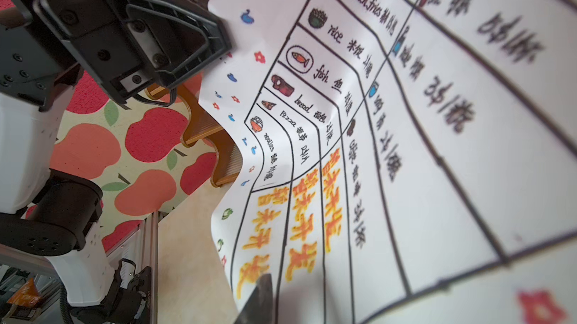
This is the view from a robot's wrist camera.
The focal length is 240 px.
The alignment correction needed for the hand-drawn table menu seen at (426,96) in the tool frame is 0.03 m right and 0.07 m up.
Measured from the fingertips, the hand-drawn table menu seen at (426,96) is 0.08 m away.
